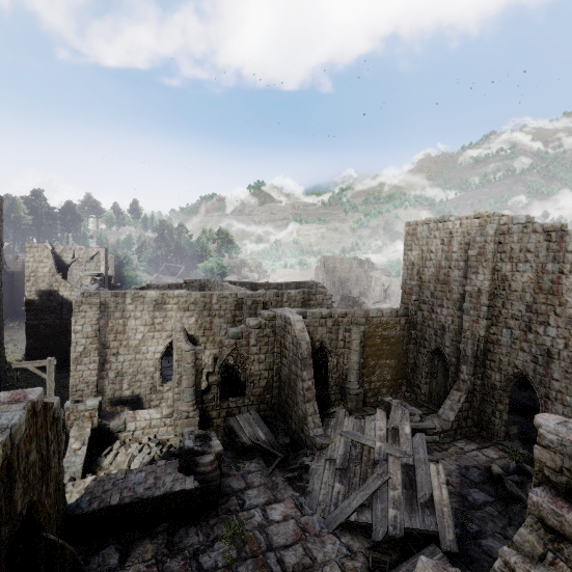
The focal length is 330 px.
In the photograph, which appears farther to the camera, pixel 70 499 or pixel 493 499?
pixel 493 499

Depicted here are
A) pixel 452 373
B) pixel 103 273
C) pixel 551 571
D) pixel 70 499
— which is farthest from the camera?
pixel 103 273

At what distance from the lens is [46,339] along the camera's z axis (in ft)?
93.4

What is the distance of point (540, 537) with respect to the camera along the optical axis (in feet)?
19.6

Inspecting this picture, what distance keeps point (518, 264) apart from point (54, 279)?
3383 cm

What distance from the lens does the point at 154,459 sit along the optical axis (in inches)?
547

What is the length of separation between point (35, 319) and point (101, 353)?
49.1ft

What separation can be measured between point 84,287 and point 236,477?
45.7ft

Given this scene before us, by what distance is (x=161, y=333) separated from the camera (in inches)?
774

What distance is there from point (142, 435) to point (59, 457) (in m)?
7.76

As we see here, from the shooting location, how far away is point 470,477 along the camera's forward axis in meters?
14.7

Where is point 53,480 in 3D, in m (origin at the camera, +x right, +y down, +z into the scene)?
(-6.02, 5.03, 8.41)

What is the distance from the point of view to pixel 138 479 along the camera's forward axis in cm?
1123

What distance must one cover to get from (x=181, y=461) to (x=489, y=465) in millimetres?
13963

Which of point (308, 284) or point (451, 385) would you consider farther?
point (308, 284)

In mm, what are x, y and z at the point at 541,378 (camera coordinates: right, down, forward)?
(11828, 4314, 15874)

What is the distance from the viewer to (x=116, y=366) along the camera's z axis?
18.7 meters

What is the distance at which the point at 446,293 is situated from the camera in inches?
809

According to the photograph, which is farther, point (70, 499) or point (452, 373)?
point (452, 373)

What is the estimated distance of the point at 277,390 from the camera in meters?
18.8

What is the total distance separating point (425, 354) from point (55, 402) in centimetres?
2040

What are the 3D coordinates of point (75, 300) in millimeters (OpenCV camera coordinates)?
(-11253, 803, 17331)

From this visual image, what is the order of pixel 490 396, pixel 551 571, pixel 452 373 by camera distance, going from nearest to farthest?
pixel 551 571
pixel 490 396
pixel 452 373
